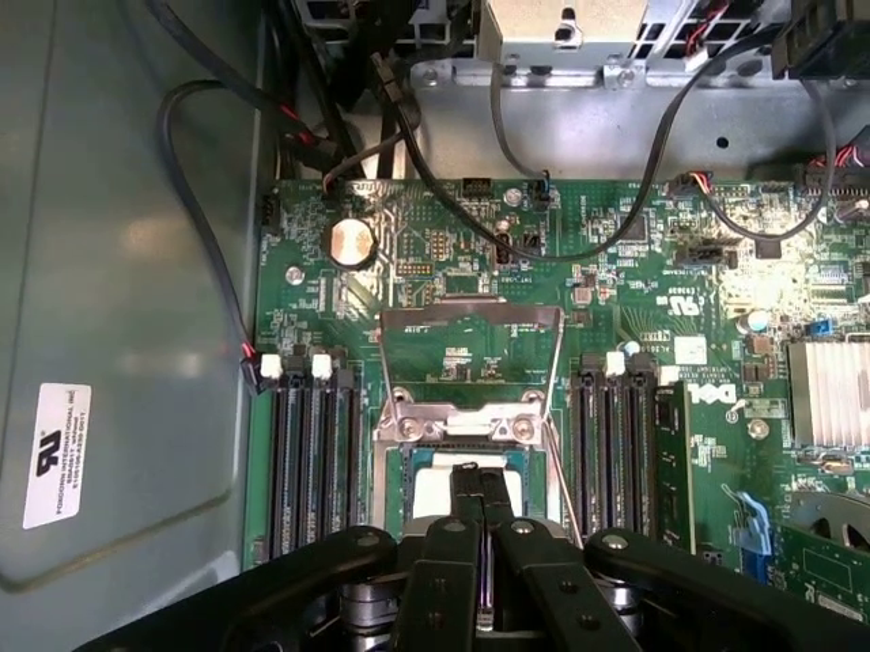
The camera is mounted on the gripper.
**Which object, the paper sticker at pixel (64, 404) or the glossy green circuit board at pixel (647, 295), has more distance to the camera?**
The glossy green circuit board.

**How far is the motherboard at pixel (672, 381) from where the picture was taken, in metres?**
0.202 metres.

